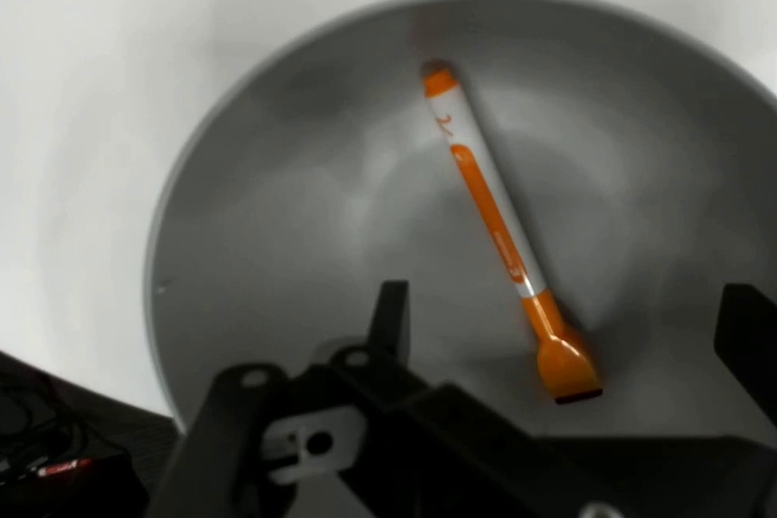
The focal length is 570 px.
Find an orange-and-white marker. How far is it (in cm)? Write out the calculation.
Pixel: (569, 375)
Edges: (426, 75), (580, 399)
Size in the image = √((580 - 426)² + (399 - 75)²) = 359 px
Real size ≈ 11.1 cm
Distance from the camera = focal length × real size / size in the image = 570 × 11.1 / 359 = 17.6 cm
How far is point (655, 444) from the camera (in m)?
0.093
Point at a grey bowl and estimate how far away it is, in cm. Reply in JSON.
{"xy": [677, 194], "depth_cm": 16.3}
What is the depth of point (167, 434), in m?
1.182
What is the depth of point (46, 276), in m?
0.208
